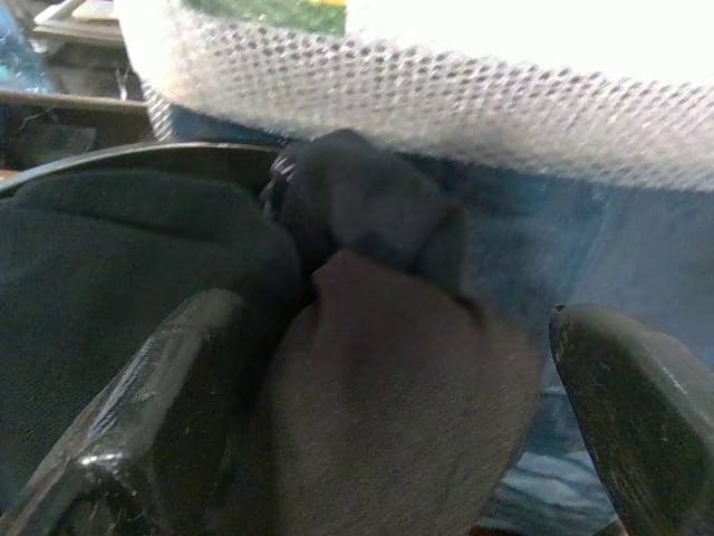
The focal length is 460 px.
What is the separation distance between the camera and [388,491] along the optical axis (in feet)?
0.306

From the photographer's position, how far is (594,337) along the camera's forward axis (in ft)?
0.276

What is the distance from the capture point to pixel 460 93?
0.224 metres

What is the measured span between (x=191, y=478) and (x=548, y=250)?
292 mm

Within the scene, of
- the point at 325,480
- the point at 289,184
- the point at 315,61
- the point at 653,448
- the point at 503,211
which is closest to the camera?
the point at 653,448

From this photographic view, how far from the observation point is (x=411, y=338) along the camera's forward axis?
0.400 feet

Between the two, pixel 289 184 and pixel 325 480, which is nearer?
pixel 325 480

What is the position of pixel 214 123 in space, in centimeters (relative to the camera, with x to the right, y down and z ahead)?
(-8.8, -8.8, 27.3)

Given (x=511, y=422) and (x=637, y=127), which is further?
(x=637, y=127)

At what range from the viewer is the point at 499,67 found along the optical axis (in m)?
0.210

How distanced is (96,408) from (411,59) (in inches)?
7.92

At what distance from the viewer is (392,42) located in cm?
20.8

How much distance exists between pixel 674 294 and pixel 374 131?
26.2 centimetres

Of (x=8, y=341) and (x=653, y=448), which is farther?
(x=8, y=341)

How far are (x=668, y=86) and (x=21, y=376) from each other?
0.876 feet

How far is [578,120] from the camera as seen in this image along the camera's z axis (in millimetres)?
228

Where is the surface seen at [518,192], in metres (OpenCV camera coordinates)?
(0.098, -0.047, 0.281)

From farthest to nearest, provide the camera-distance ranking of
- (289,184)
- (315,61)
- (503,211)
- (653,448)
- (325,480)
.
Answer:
(503,211) > (315,61) > (289,184) > (325,480) > (653,448)

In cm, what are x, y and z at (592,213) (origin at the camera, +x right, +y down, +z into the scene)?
(14.7, -3.5, 28.5)

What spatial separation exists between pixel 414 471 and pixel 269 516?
3.1cm

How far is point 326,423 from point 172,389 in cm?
4.5

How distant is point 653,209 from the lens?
0.279m

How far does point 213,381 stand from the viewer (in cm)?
7.7
